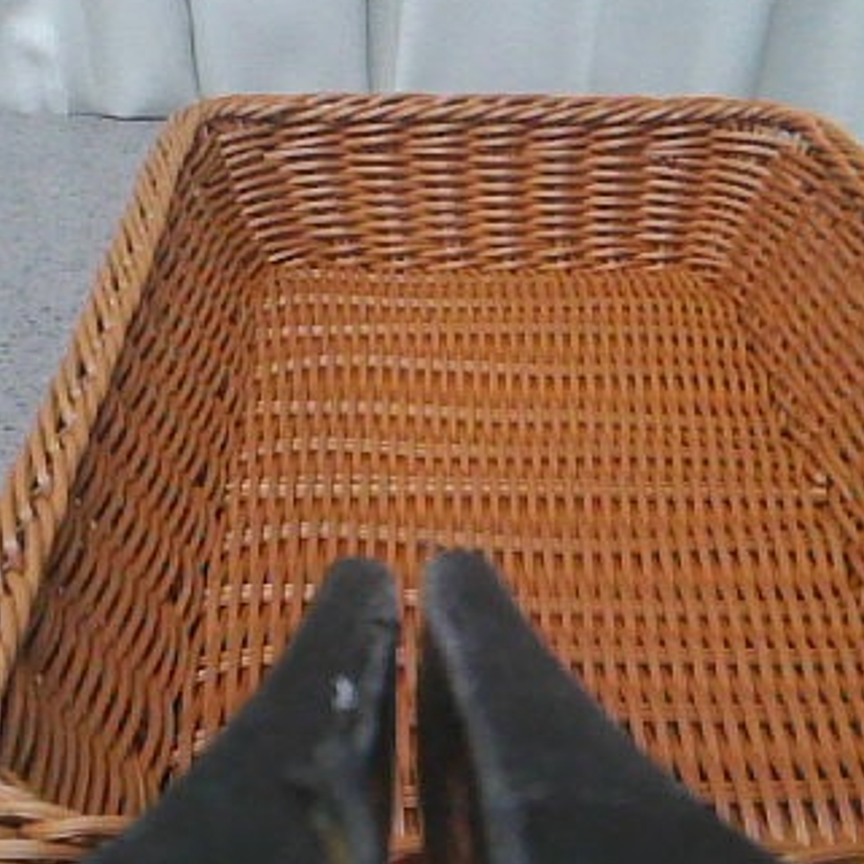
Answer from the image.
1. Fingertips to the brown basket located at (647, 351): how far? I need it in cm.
33.5 centimeters
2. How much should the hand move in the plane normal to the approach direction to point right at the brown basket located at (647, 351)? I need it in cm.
8.5 centimeters right; 8.7 centimeters down
